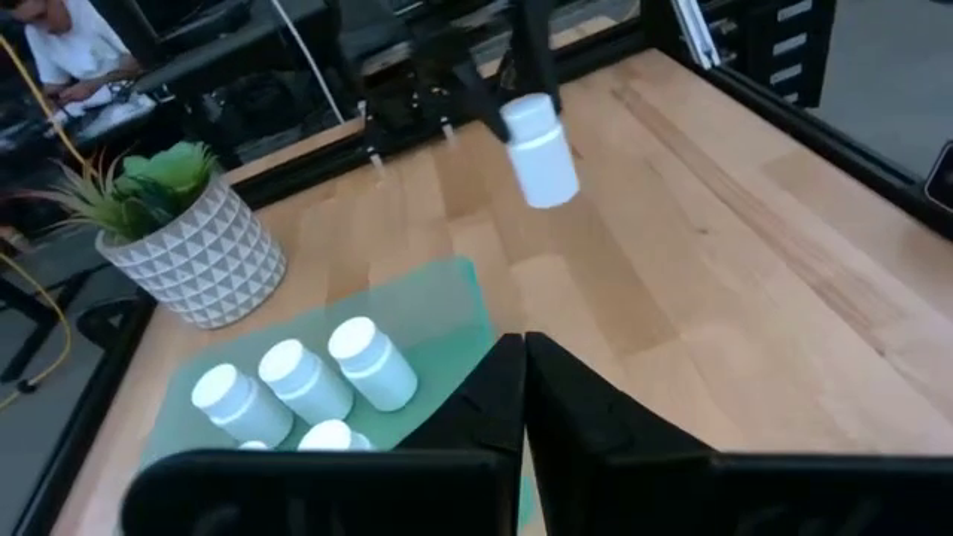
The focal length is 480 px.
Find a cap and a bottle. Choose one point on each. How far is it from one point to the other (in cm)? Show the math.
Cap: at (289, 364), depth: about 33.4 cm
Bottle: at (378, 372), depth: about 33.5 cm
Gap across the image: about 6.2 cm
Depth gap = 33.5 - 33.4 = 0.1 cm
Distance = sqrt(gap across the image^2 + depth gap^2) = sqrt(6.2^2 + 0.1^2) = 6.2 cm
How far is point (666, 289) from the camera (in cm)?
36.4
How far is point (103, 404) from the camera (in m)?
0.478
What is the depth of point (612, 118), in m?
0.553
